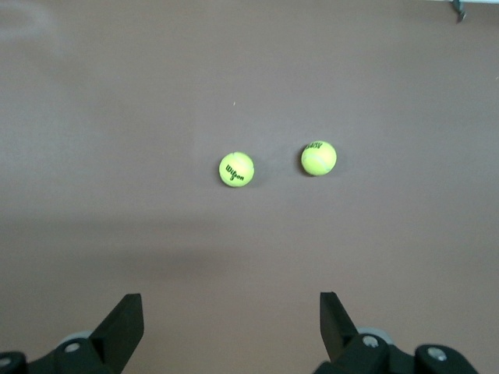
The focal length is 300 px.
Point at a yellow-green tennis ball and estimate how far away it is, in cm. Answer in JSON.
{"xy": [320, 153], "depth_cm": 57.6}
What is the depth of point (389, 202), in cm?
64.5
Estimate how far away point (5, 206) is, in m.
0.60
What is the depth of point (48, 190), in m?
0.61
